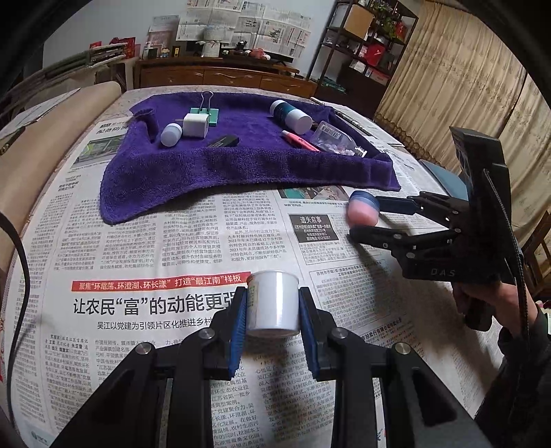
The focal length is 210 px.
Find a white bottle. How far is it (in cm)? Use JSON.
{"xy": [274, 303], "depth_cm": 9.9}
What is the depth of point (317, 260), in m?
0.17
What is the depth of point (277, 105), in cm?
30.3
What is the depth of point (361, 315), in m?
0.14
